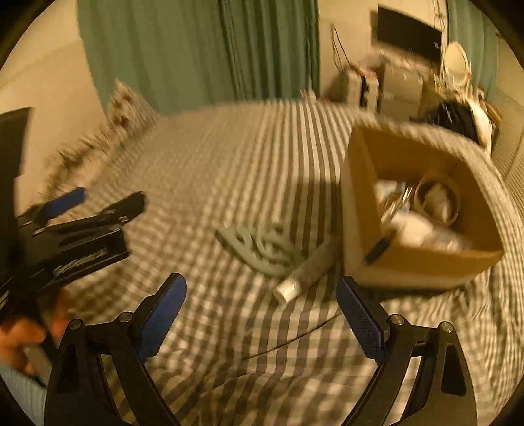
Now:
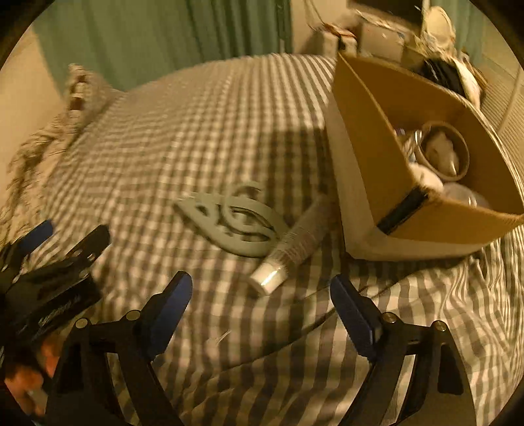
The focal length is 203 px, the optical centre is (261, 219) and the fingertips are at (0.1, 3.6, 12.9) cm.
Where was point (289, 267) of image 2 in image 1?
[302, 285]
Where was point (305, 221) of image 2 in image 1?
[317, 254]
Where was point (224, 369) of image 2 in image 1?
[244, 359]
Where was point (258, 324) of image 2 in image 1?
[276, 324]
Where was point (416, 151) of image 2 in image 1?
[412, 201]
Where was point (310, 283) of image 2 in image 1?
[316, 298]
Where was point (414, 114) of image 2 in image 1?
[415, 169]
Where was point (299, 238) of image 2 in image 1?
[311, 266]
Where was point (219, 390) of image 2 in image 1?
[237, 375]
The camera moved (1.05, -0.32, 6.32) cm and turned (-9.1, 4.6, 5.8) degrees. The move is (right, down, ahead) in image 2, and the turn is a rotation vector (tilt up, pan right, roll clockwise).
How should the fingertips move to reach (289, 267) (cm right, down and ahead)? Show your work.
Match in image 1: (302, 285)
Lens distortion: too large to triangulate
Estimated depth ≈ 14.9 cm
Right of the camera = (x − centre x) × depth ÷ focal length = (289 − 261) × 14.9 ÷ 203 = 2.1 cm
Down from the camera = (y − centre y) × depth ÷ focal length = (267 − 219) × 14.9 ÷ 203 = 3.5 cm
From the fingertips = (right, down, depth) − fingertips = (2.1, 3.5, 14.9) − (0.1, 3.6, 12.9) = (2.0, -0.1, 2.0) cm
Would the fingertips close on that exact spot? no
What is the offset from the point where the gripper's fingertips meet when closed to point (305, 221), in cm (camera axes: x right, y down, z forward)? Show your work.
Match in image 1: (317, 254)
Lens distortion: small
Corrected for the turn = (317, 254) rotated by (9.1, -4.6, -5.8) degrees = (301, 216)
Shift in y = 216 − 221 = -5 px, too small to triangulate
Estimated depth ≈ 17.3 cm
Right of the camera = (x − centre x) × depth ÷ focal length = (305 − 261) × 17.3 ÷ 203 = 3.7 cm
Down from the camera = (y − centre y) × depth ÷ focal length = (221 − 219) × 17.3 ÷ 203 = 0.2 cm
From the fingertips = (right, down, depth) − fingertips = (3.7, 0.2, 17.3) − (0.1, 3.6, 12.9) = (3.6, -3.4, 4.4) cm
Would the fingertips close on that exact spot? no
